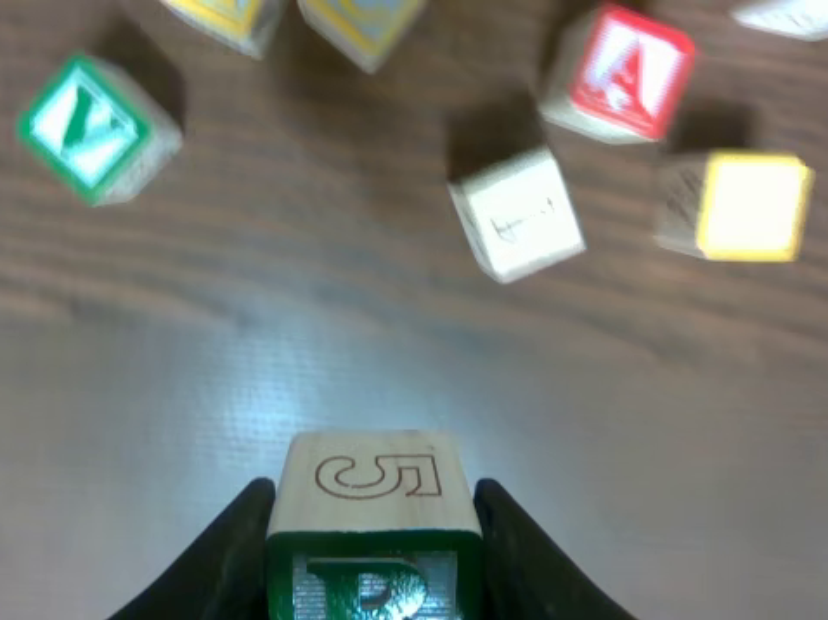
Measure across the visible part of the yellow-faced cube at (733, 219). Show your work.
True size ~ 3.3 cm
Endpoints: (732, 261), (737, 152)
Apparent size = sqrt((737 - 732)**2 + (261 - 152)**2) = 109 px
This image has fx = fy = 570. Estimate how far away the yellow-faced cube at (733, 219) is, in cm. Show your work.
Distance from the camera = focal length * true size / apparent size = 570 * 3.3 / 109 = 17.3 cm
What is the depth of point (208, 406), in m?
0.217
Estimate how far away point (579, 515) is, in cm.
23.4
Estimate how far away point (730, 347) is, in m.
0.217
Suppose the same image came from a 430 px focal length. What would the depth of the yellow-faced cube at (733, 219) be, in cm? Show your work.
Distance from the camera = focal length * true size / apparent size = 430 * 3.3 / 109 = 13.0 cm
